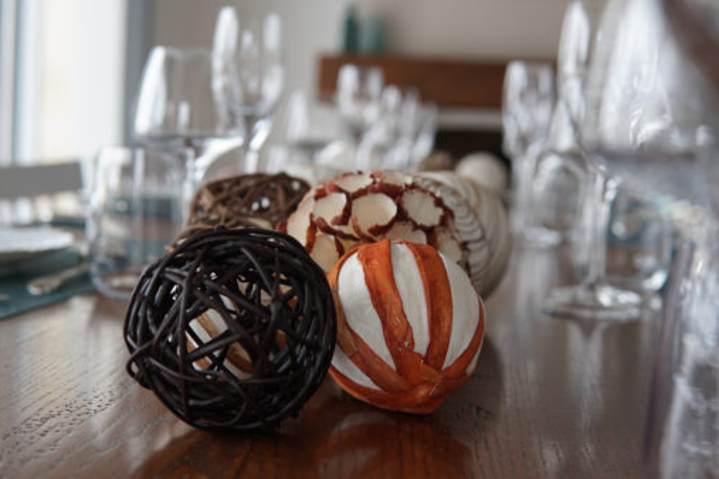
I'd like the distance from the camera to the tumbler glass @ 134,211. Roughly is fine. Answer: ~100 cm
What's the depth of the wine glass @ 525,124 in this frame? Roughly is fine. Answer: ~170 cm
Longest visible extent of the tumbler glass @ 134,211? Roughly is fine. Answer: ~12 cm
